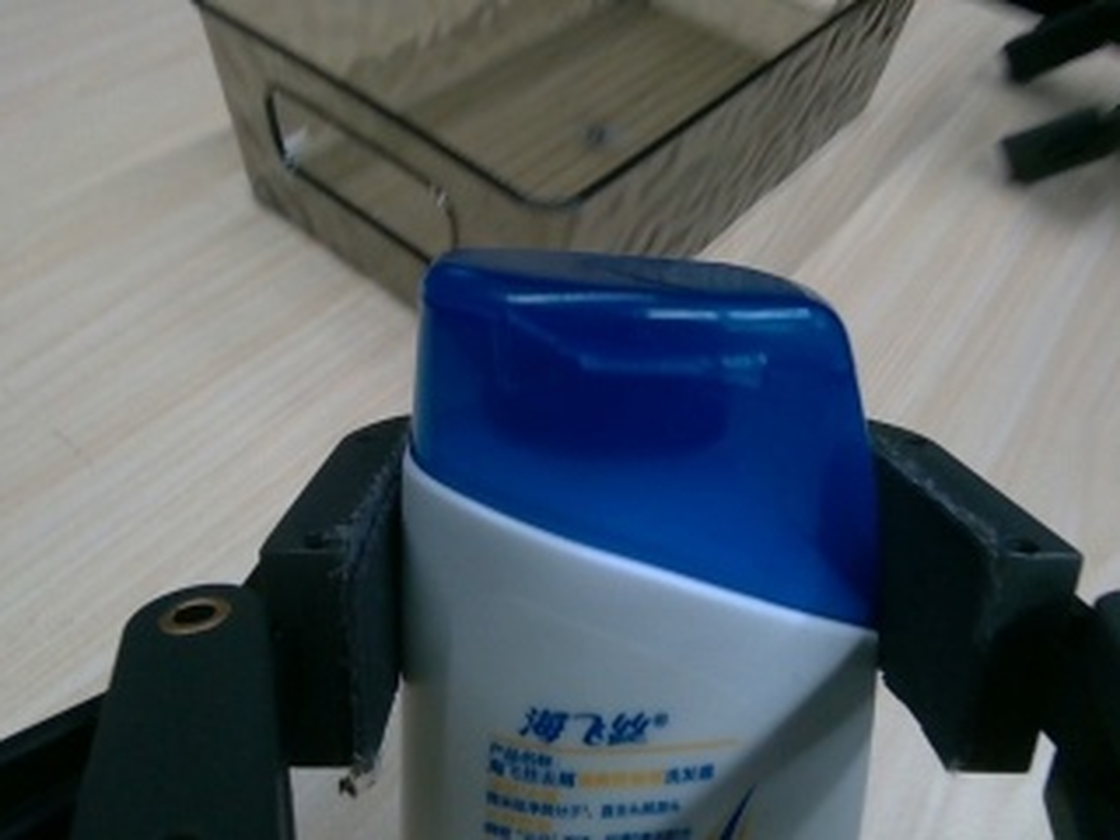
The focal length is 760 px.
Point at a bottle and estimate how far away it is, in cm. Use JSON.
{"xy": [642, 512], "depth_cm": 7.4}
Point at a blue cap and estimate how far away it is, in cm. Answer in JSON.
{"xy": [638, 407], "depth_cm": 7.4}
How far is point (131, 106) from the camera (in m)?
0.321
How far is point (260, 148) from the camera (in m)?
0.265
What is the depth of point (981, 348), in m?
0.286
